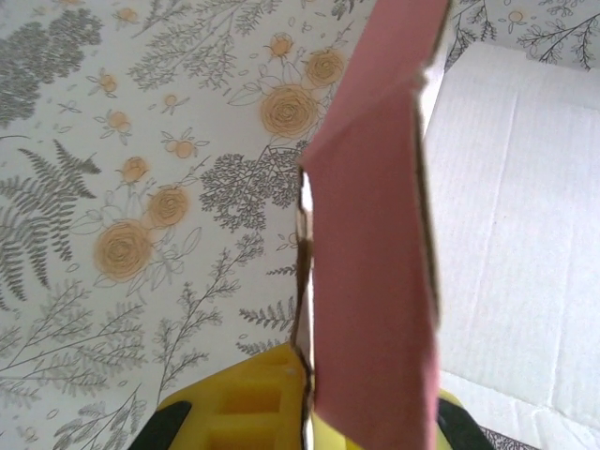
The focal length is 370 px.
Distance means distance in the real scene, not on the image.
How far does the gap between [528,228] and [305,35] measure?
20.3 cm

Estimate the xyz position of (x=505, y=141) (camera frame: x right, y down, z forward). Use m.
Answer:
(0.130, -0.054, 0.233)

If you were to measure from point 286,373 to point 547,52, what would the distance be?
0.282 meters

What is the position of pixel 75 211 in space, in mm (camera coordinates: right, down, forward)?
(-160, -10, 255)

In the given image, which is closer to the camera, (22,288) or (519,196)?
(519,196)

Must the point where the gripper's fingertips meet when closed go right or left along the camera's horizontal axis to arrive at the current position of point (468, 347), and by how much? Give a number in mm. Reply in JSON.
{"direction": "right", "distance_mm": 91}

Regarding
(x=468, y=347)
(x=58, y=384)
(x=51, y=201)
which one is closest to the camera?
(x=468, y=347)

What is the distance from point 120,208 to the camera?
252 mm

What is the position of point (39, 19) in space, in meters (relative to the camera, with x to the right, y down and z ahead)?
(-0.219, -0.171, 0.301)

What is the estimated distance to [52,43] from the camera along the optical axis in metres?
0.293

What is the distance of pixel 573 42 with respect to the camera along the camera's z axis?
245 millimetres

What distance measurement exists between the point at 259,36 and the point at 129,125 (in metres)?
0.117

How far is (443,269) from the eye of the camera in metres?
0.217

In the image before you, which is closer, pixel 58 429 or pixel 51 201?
pixel 58 429

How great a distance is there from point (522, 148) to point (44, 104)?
34.6cm

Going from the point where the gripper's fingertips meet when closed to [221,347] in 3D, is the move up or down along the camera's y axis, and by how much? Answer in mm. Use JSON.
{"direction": "down", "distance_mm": 40}

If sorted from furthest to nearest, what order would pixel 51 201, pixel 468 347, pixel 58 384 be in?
pixel 51 201, pixel 58 384, pixel 468 347

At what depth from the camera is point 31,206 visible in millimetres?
259

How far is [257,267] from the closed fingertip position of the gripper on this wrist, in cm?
14.2

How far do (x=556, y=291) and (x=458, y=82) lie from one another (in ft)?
0.478

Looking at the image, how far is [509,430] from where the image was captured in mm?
194

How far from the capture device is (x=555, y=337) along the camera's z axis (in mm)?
202

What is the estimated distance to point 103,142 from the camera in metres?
0.266

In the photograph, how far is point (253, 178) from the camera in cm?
24.6

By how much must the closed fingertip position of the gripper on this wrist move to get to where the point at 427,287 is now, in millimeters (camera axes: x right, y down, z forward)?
(17, -25, -39)

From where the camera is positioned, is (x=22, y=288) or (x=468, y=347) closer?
(x=468, y=347)

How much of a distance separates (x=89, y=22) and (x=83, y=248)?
0.621 feet
